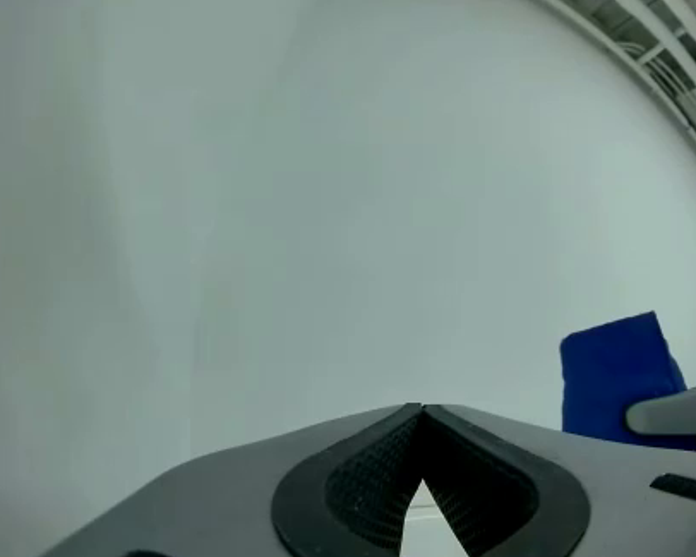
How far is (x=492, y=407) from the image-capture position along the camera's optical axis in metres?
0.701

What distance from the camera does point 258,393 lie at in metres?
0.695

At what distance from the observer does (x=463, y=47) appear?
70.4 cm

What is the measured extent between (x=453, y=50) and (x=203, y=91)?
32.57 inches

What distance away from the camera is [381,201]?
700 millimetres

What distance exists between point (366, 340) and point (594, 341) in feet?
1.907

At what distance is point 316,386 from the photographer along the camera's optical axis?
0.696 m

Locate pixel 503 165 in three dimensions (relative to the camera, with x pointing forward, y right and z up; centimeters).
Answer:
(70.3, 49.0, 38.1)

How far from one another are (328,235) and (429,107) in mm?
521

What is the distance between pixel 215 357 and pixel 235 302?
0.164 m

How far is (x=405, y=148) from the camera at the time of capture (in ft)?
2.302

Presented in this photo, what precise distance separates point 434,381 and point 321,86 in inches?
37.61

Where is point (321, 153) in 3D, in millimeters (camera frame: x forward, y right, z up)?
(700, -85, 349)

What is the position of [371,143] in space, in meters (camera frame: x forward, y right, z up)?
(0.701, 0.054, 0.392)

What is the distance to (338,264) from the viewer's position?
2.289ft

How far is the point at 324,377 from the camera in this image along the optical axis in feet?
2.286

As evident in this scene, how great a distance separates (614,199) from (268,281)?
1.361 metres

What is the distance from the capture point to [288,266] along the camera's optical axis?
0.697 meters
